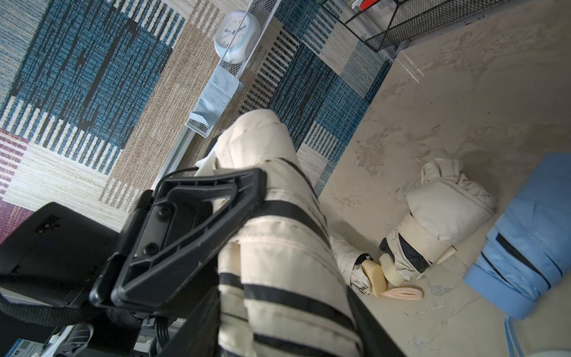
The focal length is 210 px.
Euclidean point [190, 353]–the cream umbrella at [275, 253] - 3.7 cm
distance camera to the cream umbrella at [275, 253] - 7.6 cm
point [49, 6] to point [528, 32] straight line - 86.9 cm
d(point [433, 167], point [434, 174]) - 1.1 cm
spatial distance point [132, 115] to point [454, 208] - 65.0 cm
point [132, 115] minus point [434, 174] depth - 18.3 cm
